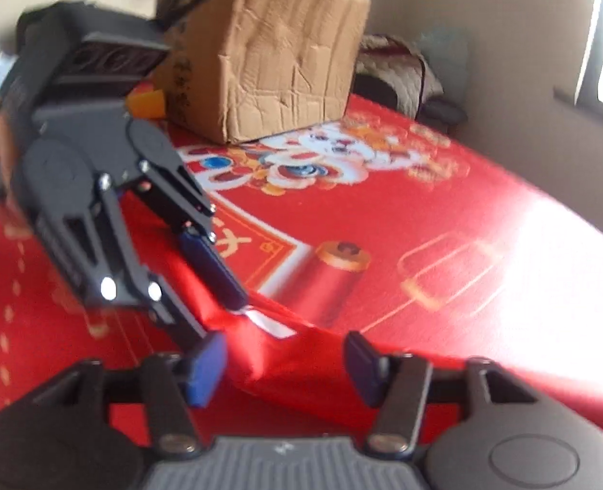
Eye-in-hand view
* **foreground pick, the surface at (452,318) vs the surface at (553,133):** The surface at (452,318).
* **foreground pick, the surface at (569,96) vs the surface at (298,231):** The surface at (298,231).
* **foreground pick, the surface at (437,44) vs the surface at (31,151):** The surface at (31,151).
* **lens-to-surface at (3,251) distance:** 24.5 centimeters.
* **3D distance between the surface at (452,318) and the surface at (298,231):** 16.0 centimeters.
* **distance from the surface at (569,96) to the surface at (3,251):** 159.9 centimeters.
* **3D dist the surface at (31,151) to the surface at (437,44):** 145.8 centimeters.
